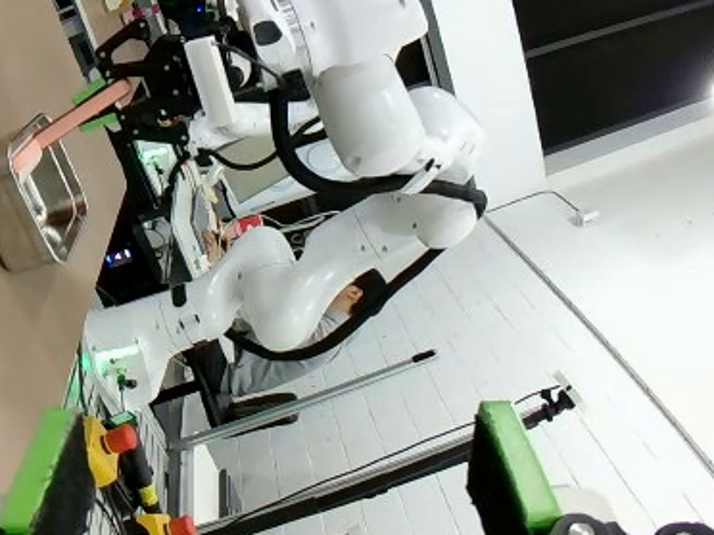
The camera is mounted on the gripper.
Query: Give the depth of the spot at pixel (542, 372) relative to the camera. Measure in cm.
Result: 362.5
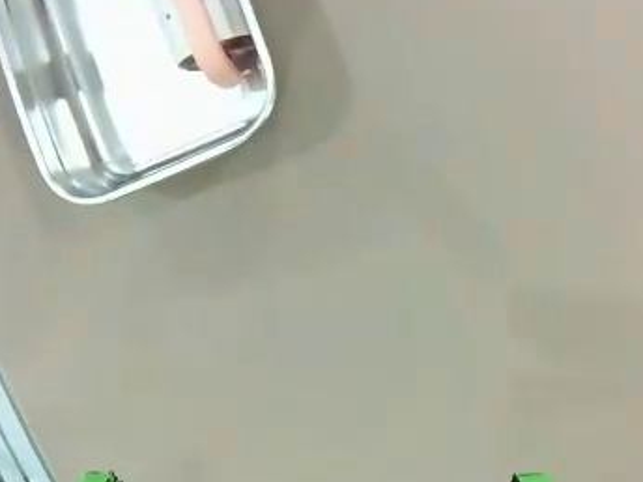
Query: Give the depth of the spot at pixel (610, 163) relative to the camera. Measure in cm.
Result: 34.2
